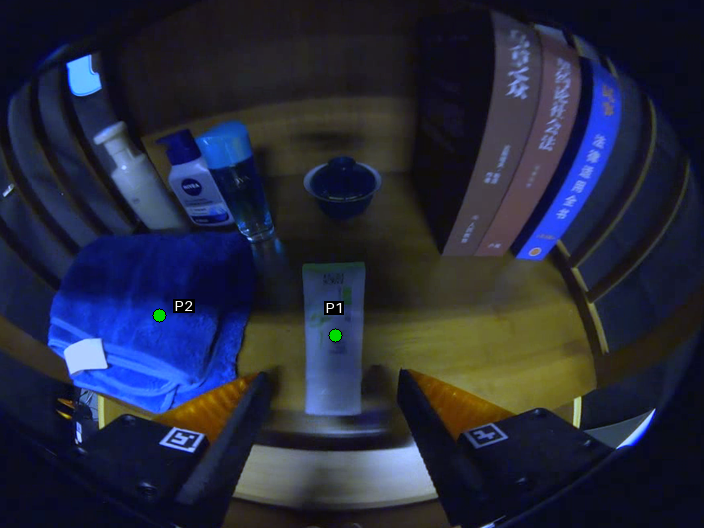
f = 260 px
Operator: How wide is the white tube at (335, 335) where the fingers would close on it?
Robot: Approximately 4.5 centimeters.
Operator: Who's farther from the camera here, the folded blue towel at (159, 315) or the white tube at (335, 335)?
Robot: It's the white tube.
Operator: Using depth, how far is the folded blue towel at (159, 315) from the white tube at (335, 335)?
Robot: About 13.5 centimeters.
